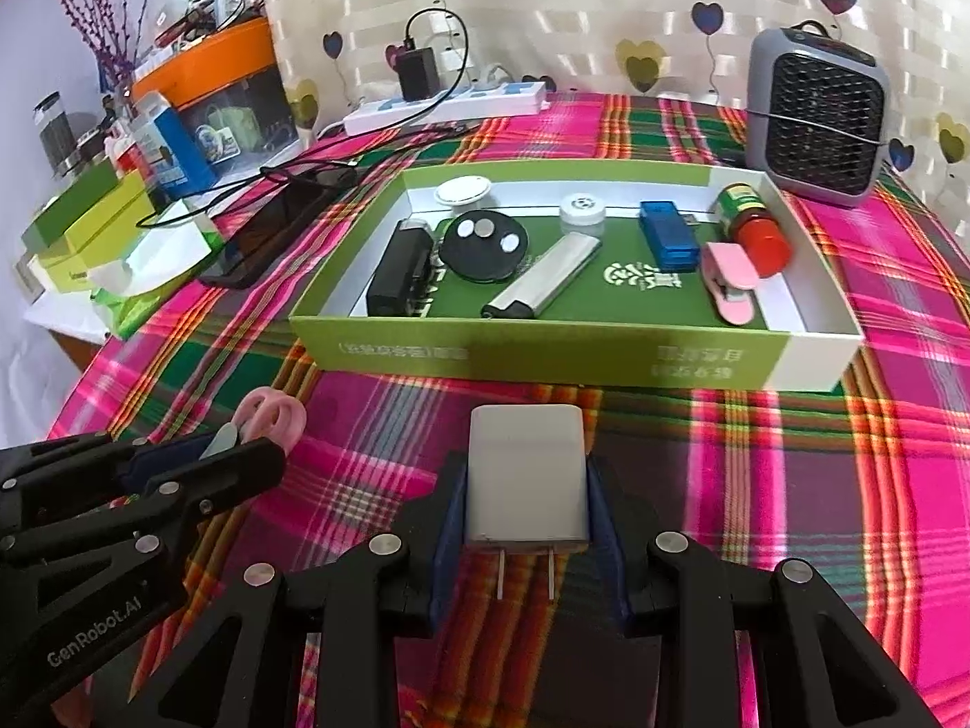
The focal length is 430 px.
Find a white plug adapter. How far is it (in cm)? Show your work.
Position in the image: (527, 472)
Edges: (467, 480), (586, 480)
Span in the image = 586 - 467 = 119 px
True span ≈ 3.1 cm
Depth = focal length × true span / span in the image = 430 × 3.1 / 119 = 11.2 cm
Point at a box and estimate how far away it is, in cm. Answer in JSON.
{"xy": [540, 358], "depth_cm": 16.1}
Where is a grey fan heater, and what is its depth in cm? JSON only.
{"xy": [816, 117], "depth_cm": 21.3}
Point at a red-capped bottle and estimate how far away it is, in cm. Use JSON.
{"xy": [754, 224], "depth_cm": 19.2}
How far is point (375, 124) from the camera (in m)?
0.455
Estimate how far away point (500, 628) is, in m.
0.113
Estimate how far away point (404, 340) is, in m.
0.164
